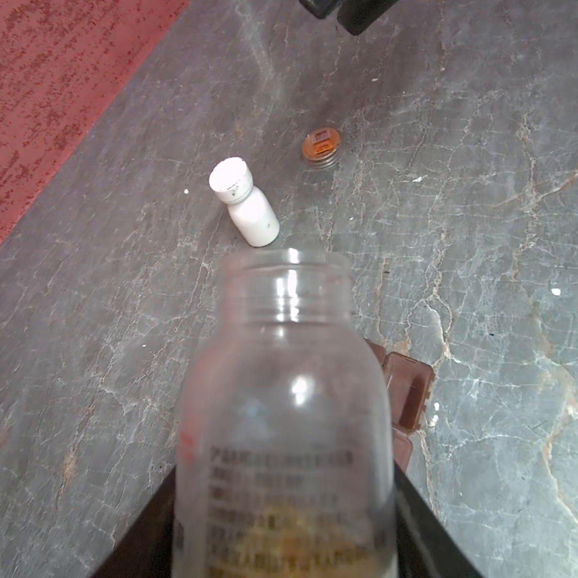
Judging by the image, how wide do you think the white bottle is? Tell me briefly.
About 3 centimetres.
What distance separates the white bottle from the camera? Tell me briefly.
The depth is 24 centimetres.
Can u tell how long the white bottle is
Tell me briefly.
Around 8 centimetres, longest side.
